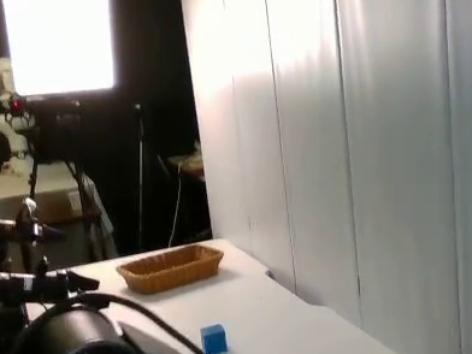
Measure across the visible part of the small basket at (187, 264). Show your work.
Actual span ≈ 30.2 cm
Edges: (126, 282), (223, 254)
Apparent span = √((223 − 126)² + (282 − 254)²) = 101 px
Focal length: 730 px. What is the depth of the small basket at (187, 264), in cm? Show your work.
Depth = focal length × actual span ÷ apparent span = 730 × 30.2 ÷ 101 = 218.3 cm
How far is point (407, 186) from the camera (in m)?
1.341
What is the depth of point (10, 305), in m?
1.507
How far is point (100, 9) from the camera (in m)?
3.701
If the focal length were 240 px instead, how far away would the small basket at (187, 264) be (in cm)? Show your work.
Depth = focal length × actual span ÷ apparent span = 240 × 30.2 ÷ 101 = 71.8 cm
